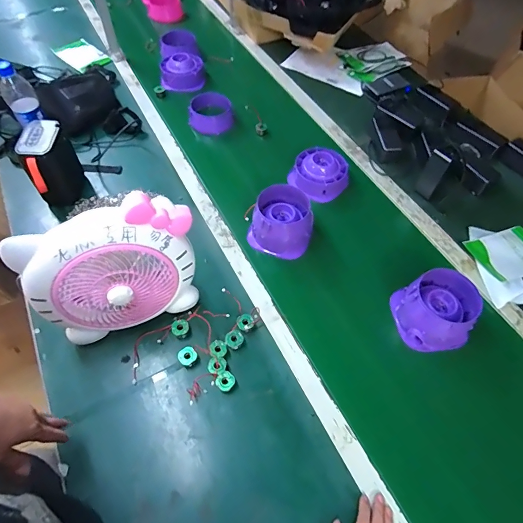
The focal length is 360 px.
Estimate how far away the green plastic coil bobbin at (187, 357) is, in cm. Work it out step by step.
Edges: (181, 349), (194, 364)
Physical size ≈ 3.6 cm
Size in pixels = √((194 − 181)² + (364 − 349)²) = 20 px
Distance = focal length × physical size / size in pixels = 360 × 3.6 / 20 = 64.8 cm
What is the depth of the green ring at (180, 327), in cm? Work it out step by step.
Edges: (180, 319), (180, 338)
Physical size ≈ 3.7 cm
Size in pixels = 338 − 319 = 19 px
Distance = focal length × physical size / size in pixels = 360 × 3.7 / 19 = 70.1 cm
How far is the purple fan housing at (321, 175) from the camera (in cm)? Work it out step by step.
Edges: (287, 176), (349, 176)
Physical size ≈ 15.6 cm
Size in pixels = 349 − 287 = 62 px
Distance = focal length × physical size / size in pixels = 360 × 15.6 / 62 = 90.6 cm
